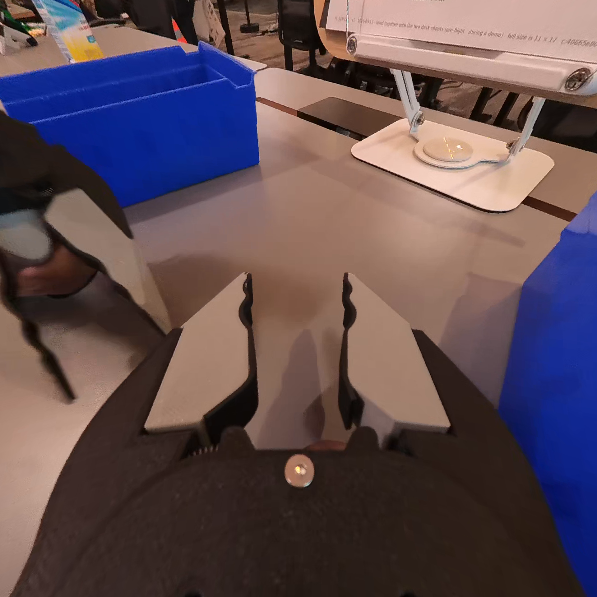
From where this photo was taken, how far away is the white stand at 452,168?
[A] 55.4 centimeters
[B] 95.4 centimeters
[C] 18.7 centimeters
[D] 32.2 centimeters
[D] 32.2 centimeters
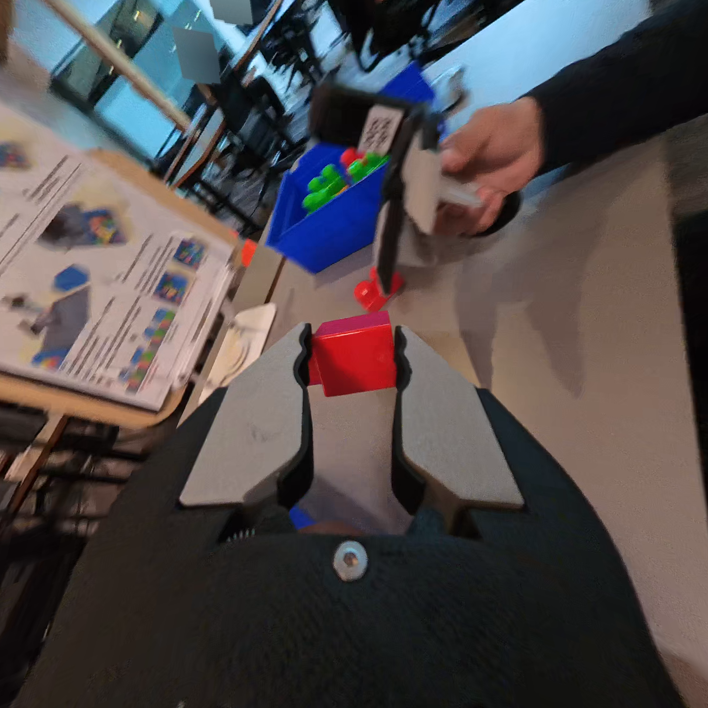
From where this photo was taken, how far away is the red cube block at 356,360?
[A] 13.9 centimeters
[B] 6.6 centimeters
[A] 13.9 centimeters
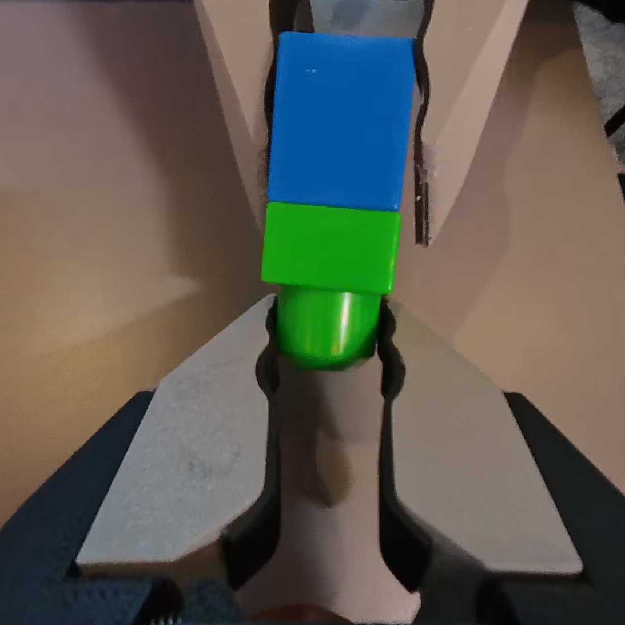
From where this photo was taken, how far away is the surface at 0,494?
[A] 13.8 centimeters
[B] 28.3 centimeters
[A] 13.8 centimeters
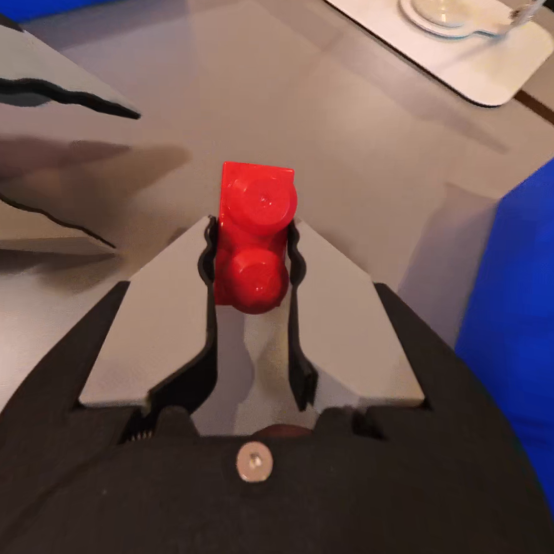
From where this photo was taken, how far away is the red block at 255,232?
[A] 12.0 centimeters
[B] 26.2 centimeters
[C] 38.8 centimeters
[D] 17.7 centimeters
[A] 12.0 centimeters
